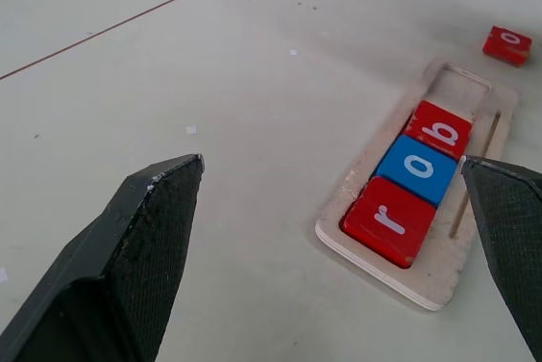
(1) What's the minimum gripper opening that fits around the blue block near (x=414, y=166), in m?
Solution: 0.031
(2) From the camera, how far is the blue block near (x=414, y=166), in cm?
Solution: 18.2
